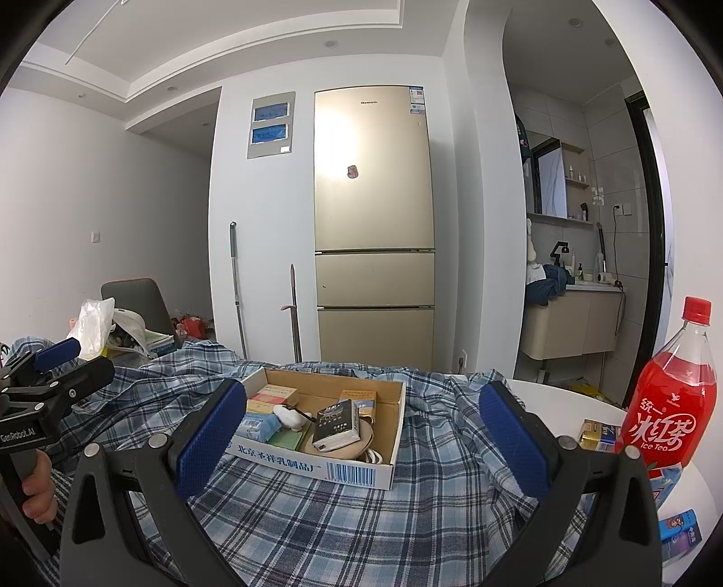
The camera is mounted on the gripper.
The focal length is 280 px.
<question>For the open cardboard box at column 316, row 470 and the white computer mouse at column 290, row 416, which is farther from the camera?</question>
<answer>the white computer mouse</answer>
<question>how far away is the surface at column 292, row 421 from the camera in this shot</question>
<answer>approximately 32cm</answer>
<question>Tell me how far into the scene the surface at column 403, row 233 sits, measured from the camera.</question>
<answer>approximately 116cm</answer>
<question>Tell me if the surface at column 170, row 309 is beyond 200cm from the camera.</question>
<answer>yes</answer>
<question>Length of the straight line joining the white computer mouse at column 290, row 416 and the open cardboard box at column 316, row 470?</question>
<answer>approximately 9cm</answer>
